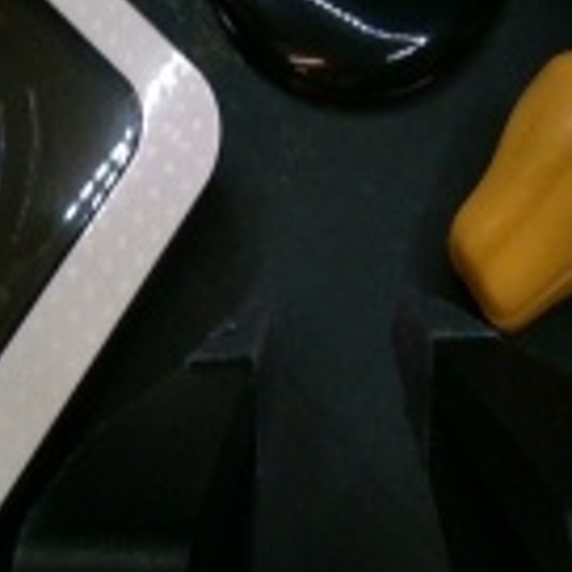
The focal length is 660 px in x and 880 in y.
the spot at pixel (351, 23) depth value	209 mm
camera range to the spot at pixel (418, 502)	191 mm
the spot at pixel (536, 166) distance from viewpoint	178 mm
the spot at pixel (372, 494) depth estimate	192 mm
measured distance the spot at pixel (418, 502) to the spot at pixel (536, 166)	79 mm
